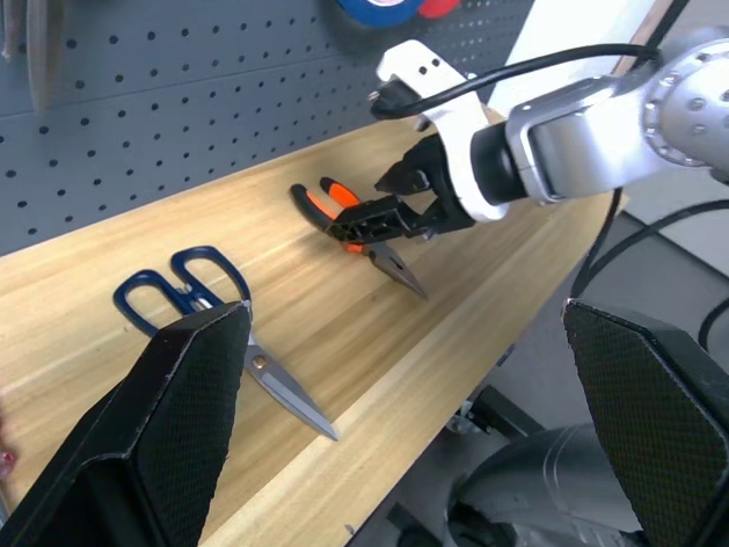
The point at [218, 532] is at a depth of 23.0 centimetres.
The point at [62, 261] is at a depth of 31.9 centimetres.
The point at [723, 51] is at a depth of 19.5 centimetres.
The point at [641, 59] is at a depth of 22.7 centimetres.
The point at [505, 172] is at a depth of 26.2 centimetres.
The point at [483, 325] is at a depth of 37.0 centimetres.
